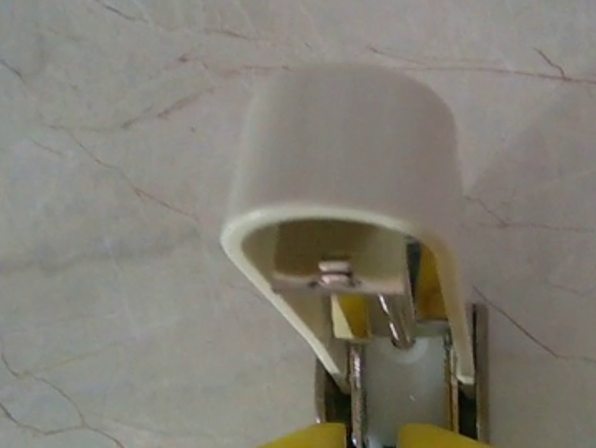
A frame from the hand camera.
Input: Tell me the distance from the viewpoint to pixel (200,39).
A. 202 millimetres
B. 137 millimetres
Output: B. 137 millimetres
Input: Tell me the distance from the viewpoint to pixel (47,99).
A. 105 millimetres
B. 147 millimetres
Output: B. 147 millimetres
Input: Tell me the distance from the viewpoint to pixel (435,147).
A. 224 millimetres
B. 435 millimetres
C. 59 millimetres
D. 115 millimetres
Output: C. 59 millimetres
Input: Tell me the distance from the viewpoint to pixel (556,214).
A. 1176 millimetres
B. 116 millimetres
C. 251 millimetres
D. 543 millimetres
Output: B. 116 millimetres
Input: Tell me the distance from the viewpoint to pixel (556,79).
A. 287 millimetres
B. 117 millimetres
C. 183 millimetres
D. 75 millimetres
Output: B. 117 millimetres
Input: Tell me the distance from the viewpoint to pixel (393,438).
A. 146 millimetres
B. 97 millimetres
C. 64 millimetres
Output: B. 97 millimetres
